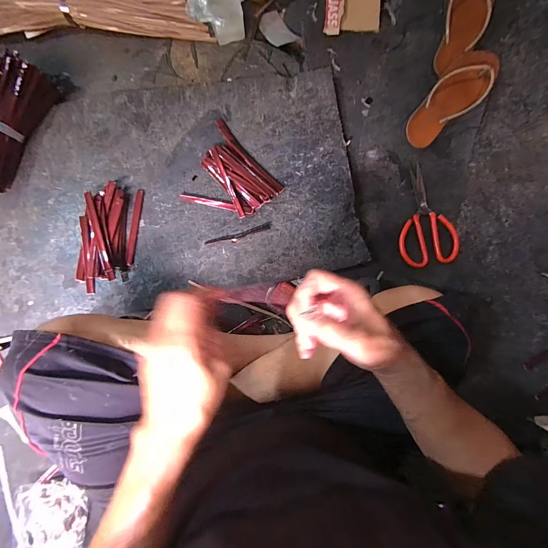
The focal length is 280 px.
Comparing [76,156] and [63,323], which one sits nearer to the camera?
[63,323]

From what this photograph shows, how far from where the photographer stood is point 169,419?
252mm

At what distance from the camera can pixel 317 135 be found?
55.8 centimetres

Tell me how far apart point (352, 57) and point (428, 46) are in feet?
0.53

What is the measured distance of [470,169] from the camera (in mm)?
609

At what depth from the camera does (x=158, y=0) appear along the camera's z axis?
22.63 inches

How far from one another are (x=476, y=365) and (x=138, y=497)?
24.87 inches

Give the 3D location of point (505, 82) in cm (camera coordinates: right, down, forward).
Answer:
(50.3, -41.6, 61.0)

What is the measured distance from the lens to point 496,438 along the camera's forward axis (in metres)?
0.31

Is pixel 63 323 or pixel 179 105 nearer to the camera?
pixel 63 323

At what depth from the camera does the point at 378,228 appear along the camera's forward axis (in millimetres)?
596

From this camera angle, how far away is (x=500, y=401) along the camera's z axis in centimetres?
57.3

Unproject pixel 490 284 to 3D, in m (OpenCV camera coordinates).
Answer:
(0.454, 0.022, 0.589)

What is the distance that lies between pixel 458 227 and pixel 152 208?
0.63 meters

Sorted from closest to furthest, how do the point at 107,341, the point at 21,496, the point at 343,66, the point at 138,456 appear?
the point at 138,456 < the point at 107,341 < the point at 21,496 < the point at 343,66

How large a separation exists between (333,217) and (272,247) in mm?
137

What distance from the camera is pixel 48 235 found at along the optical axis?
533 millimetres

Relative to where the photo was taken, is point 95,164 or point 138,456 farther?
point 95,164

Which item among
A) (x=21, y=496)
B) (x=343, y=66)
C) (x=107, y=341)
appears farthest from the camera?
(x=343, y=66)

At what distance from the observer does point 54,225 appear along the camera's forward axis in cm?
53.4

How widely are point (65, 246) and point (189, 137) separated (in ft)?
1.04

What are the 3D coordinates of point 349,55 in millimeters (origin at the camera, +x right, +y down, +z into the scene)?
(162, -469, 603)

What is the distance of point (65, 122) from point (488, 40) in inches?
34.89
